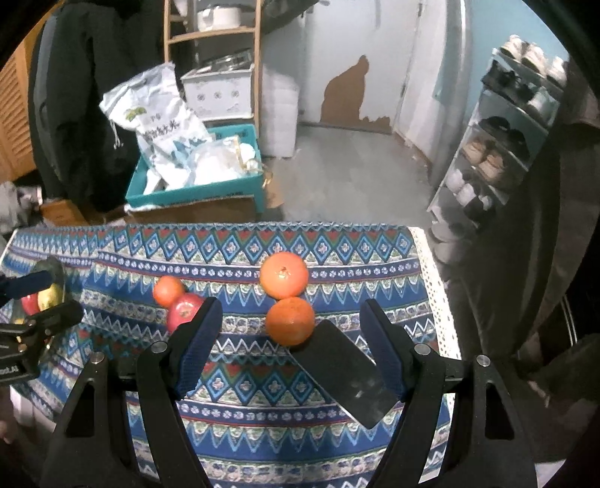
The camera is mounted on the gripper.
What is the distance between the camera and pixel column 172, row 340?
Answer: 3.0 inches.
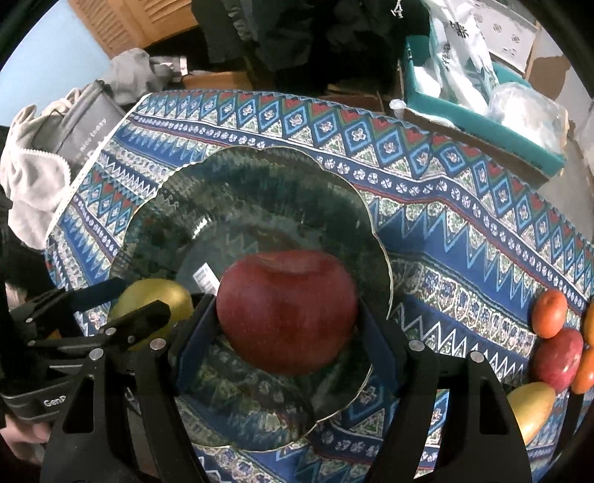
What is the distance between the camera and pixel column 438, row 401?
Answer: 4.4 inches.
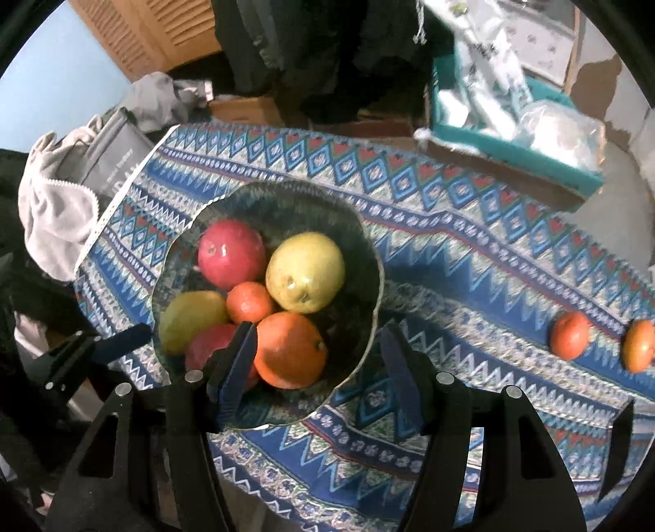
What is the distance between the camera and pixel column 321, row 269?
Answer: 7.4 inches.
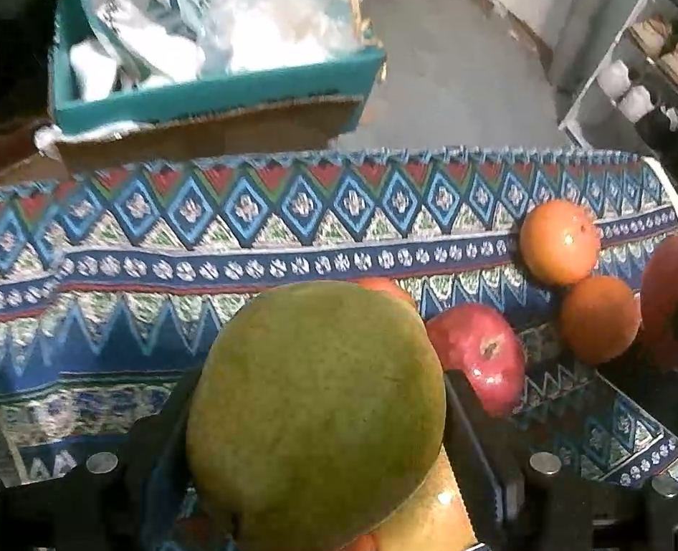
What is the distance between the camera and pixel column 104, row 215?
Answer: 9.1 inches.
